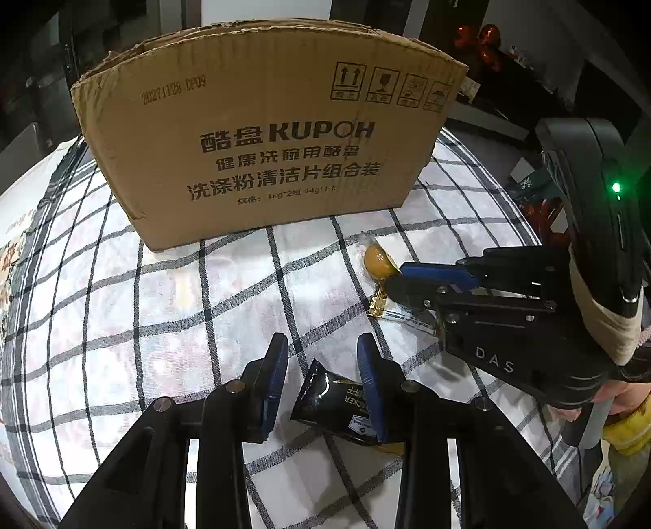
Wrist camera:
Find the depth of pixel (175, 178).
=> 12.3 cm
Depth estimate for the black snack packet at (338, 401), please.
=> 13.2 cm
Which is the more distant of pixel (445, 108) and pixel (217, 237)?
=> pixel (217, 237)
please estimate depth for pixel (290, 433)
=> 13.0 cm
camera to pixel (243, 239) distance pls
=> 19.2 cm
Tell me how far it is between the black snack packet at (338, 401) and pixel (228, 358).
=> 7.4 cm
